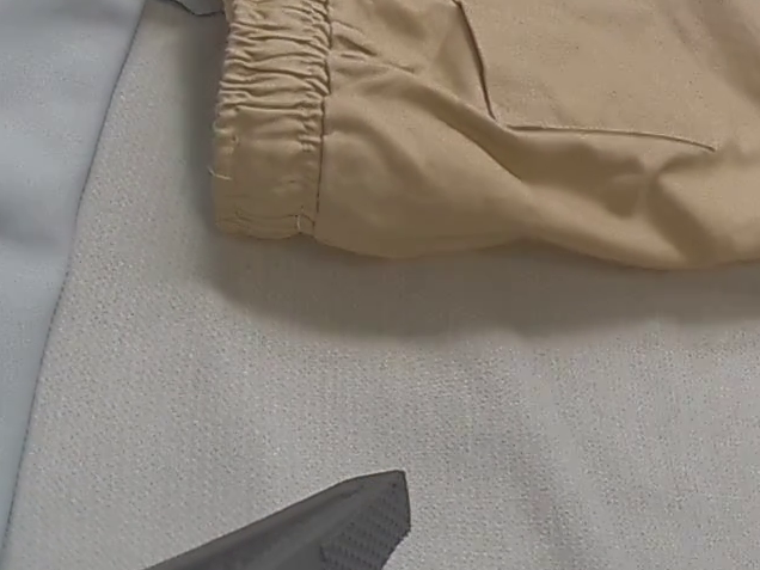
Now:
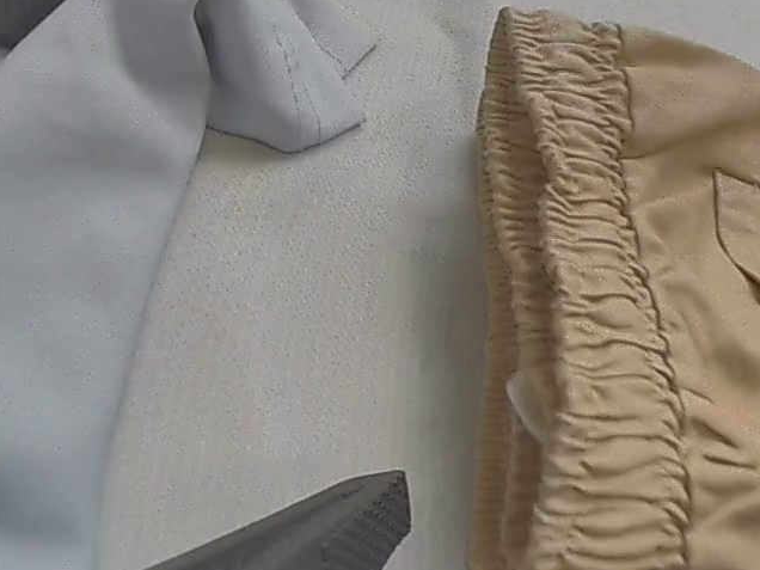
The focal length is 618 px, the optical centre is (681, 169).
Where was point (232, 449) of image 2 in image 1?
[163, 199]
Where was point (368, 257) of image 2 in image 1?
hidden
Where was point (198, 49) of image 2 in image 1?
out of view
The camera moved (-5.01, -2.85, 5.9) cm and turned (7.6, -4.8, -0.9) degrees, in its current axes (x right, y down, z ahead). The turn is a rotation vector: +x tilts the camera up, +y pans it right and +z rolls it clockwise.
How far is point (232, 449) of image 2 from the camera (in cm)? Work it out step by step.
Match in image 1: (163, 199)
Lens distortion: too large to triangulate
Estimated depth ≈ 9.9 cm
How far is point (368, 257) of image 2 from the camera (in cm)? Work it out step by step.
Match in image 1: hidden, so can't triangulate
Estimated depth ≈ 14.3 cm
